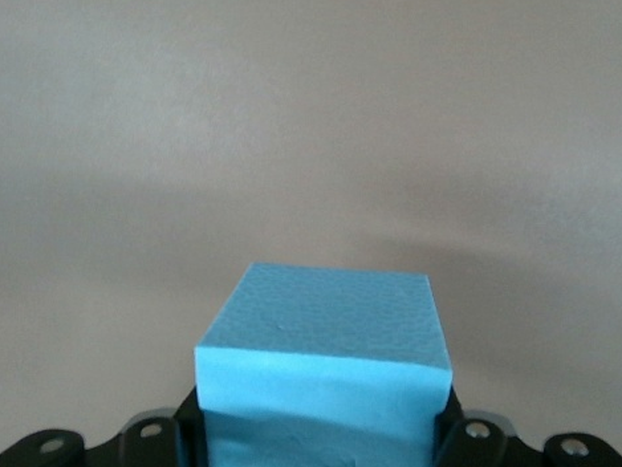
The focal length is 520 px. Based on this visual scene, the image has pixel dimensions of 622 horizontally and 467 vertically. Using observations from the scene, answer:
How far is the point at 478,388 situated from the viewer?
342 millimetres

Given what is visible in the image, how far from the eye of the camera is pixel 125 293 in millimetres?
348

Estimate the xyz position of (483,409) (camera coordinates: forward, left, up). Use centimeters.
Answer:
(34.4, -11.7, -11.9)

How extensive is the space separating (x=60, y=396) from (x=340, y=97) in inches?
10.61

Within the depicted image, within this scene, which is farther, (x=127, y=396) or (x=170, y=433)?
(x=127, y=396)

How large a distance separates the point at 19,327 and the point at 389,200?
255 mm

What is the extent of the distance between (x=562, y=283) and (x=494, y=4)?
185 mm

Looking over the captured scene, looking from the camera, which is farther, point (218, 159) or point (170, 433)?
point (218, 159)

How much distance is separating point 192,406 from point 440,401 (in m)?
0.061

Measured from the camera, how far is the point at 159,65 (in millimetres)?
322

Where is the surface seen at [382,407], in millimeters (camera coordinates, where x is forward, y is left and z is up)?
(119, -17, -40)

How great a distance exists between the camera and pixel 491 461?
103 millimetres

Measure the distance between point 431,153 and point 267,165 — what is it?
0.342 feet

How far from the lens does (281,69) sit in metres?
0.317

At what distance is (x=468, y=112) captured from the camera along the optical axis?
313 mm

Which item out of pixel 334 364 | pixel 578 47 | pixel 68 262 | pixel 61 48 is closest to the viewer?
pixel 334 364

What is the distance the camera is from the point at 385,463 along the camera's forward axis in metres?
0.124

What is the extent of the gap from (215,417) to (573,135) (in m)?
0.286

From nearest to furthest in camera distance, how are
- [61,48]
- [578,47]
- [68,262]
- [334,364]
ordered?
[334,364] < [578,47] < [61,48] < [68,262]

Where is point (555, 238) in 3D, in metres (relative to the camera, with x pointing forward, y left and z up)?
(0.322, -0.159, -0.003)

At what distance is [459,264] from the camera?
1.080 ft

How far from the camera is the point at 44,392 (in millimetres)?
362

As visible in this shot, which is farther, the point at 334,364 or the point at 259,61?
the point at 259,61
